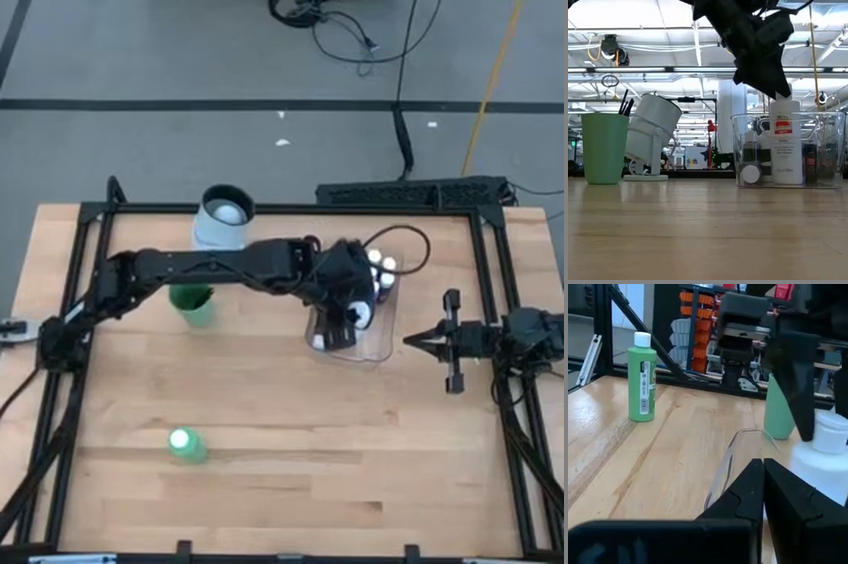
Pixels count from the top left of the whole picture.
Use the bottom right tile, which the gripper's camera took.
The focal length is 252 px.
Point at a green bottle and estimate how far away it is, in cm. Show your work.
Location: (640, 376)
Edges: (640, 421), (642, 331)
Size in the image = sqrt((642 - 640)^2 + (421 - 331)^2) = 90 px
Physical size: about 16.5 cm
Distance from the camera = focal length * physical size / size in the image = 252 * 16.5 / 90 = 46.2 cm
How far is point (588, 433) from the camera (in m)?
0.423
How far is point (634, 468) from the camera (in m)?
0.361
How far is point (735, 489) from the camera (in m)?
0.074
